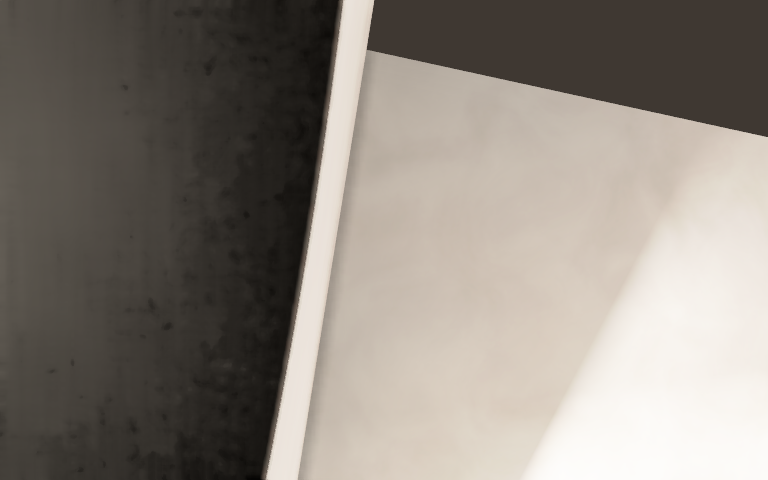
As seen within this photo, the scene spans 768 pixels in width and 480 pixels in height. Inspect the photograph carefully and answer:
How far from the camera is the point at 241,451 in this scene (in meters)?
0.334

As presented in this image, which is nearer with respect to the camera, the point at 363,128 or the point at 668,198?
the point at 363,128

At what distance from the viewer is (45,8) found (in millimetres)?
62

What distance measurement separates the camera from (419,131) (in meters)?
1.206

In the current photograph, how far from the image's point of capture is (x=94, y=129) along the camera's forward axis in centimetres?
7.9

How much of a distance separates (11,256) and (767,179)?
6.281ft

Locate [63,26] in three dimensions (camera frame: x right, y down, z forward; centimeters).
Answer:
(-5.5, -3.6, 6.7)

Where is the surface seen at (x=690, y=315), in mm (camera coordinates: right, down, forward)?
(1015, 250, 1293)

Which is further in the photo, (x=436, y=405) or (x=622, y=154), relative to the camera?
(x=622, y=154)

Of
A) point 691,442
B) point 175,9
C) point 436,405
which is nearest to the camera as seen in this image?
point 175,9

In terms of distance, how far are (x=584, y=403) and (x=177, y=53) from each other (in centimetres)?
143.3

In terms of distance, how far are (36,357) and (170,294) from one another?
5.8 cm

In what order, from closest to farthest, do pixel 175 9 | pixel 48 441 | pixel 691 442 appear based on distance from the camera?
pixel 48 441 < pixel 175 9 < pixel 691 442

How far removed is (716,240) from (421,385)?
3.646 feet

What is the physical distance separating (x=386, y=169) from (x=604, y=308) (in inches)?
32.59

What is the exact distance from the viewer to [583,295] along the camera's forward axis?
4.095 feet

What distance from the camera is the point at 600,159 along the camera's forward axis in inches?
50.38

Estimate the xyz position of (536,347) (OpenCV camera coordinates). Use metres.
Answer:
(0.476, 0.336, 1.219)

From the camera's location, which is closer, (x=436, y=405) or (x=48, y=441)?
(x=48, y=441)

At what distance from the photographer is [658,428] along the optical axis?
1.258m

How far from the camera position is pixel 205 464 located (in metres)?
0.215

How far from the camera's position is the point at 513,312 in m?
1.215

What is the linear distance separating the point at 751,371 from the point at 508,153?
110.6 cm
